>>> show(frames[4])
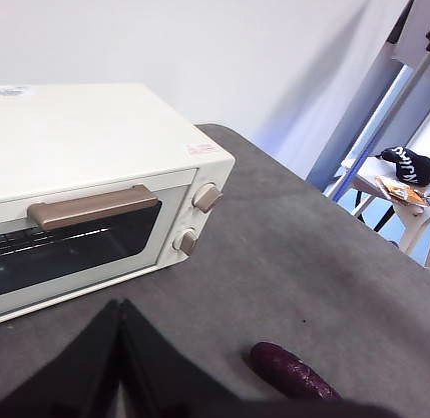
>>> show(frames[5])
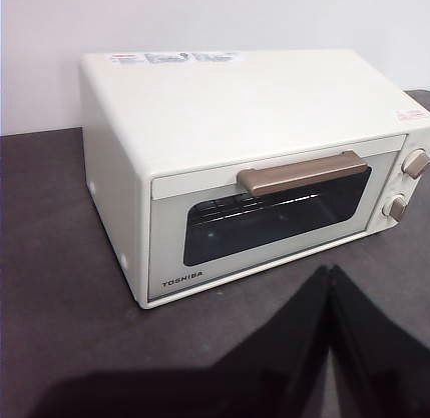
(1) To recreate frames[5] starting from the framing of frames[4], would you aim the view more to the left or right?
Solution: Left.
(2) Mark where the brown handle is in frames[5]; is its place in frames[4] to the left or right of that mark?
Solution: Left.
